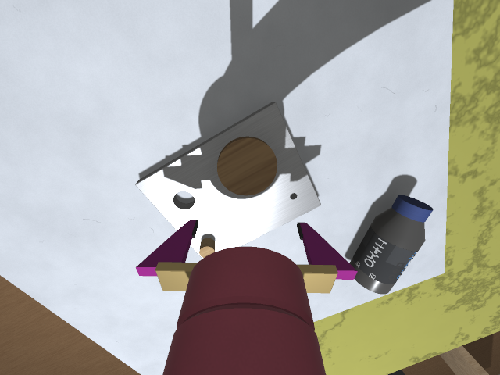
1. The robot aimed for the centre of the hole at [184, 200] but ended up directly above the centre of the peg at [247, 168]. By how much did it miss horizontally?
6.4 centimeters
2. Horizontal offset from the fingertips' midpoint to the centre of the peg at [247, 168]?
3.4 centimeters
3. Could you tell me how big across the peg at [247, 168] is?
5.1 centimeters
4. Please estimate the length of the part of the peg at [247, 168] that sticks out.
0.7 centimeters
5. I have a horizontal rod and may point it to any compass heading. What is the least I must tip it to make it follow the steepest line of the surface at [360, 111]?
0 deg
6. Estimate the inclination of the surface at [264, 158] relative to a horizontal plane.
0 deg
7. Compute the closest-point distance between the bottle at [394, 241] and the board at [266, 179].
6.4 centimeters
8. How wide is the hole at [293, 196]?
0.7 centimeters
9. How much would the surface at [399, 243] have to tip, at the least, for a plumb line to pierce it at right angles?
34 deg
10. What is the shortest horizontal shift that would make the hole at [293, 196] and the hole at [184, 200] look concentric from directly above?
10.1 centimeters
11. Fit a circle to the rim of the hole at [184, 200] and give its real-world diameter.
1.9 centimeters
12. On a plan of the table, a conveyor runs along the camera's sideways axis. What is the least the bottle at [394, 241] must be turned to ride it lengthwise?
76 deg
